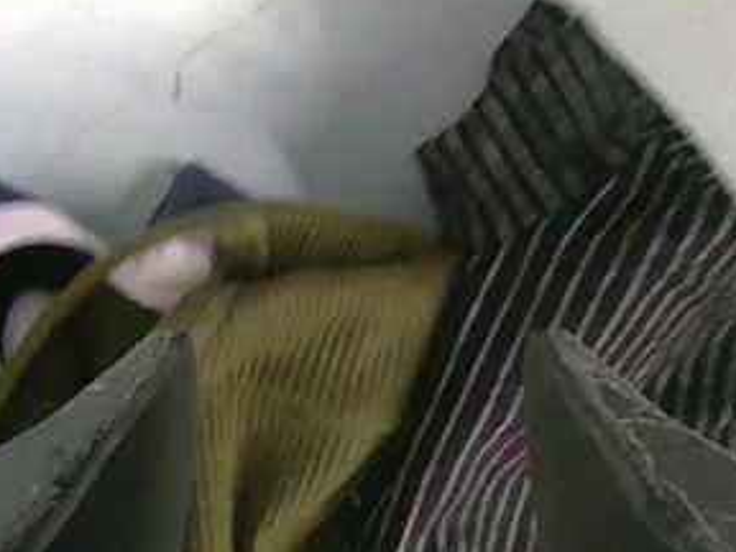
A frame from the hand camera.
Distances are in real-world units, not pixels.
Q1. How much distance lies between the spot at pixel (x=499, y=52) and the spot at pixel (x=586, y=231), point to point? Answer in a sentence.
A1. The vector from the spot at pixel (x=499, y=52) to the spot at pixel (x=586, y=231) has a length of 3.9 centimeters.

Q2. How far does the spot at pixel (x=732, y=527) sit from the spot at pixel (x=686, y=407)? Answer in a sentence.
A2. A string stretched from the spot at pixel (x=686, y=407) to the spot at pixel (x=732, y=527) would measure 12.7 centimeters.

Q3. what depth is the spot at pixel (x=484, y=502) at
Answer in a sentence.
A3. The camera is separated from the spot at pixel (x=484, y=502) by 21.4 centimeters.

